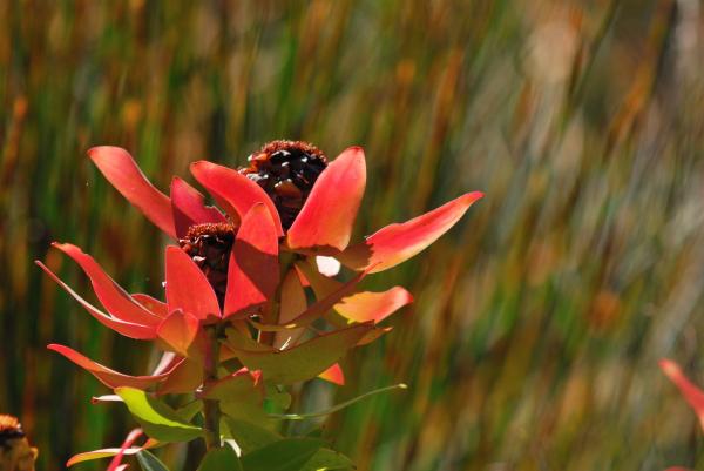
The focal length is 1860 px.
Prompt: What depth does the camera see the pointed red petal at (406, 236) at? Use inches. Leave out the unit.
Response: 23.8

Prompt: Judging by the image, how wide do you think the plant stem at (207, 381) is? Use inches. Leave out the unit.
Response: 0.2

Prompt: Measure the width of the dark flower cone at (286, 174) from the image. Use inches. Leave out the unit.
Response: 1.1

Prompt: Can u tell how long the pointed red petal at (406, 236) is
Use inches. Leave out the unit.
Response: 1.9

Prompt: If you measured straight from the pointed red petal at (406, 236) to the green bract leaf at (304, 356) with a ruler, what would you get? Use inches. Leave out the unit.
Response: 2.3

